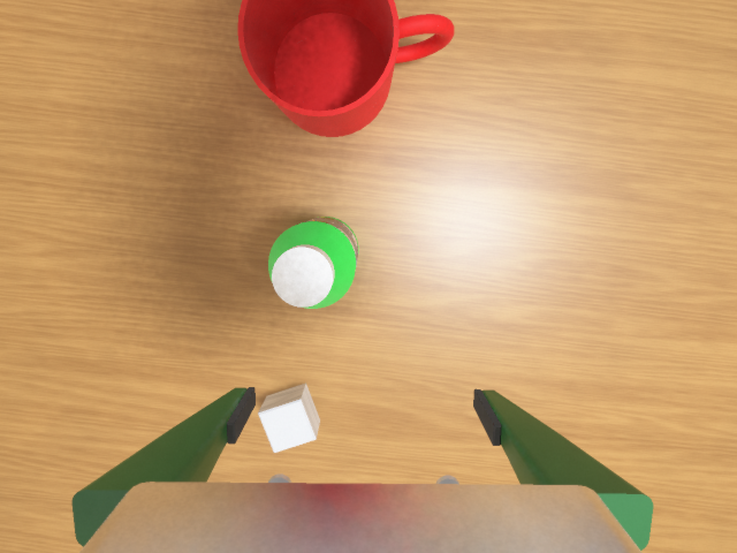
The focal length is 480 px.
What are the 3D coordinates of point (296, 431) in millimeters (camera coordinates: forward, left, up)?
(353, 53, -114)

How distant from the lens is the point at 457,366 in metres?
0.380

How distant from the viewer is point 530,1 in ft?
1.108

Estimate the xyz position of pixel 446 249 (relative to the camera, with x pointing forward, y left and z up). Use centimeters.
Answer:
(36.6, -5.9, 2.1)

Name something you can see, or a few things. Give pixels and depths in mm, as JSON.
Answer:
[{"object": "block", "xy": [289, 418], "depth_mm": 352}, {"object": "mug", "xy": [332, 57], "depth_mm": 340}, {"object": "bottle", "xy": [311, 265], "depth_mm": 235}]

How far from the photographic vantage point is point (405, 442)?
0.391 meters

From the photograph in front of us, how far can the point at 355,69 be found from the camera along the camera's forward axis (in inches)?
13.43

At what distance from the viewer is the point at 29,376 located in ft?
1.252

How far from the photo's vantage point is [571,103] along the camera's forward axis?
0.349m

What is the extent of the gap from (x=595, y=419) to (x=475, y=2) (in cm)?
33.1

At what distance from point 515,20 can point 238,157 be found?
22.1 centimetres

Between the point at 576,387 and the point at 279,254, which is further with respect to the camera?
the point at 576,387

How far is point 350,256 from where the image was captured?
0.888ft

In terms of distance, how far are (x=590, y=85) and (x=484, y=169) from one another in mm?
95

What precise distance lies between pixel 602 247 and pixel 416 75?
0.190m

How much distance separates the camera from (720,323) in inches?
14.75

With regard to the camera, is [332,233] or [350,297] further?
[350,297]

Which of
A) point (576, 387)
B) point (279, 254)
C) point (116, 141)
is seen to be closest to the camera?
point (279, 254)
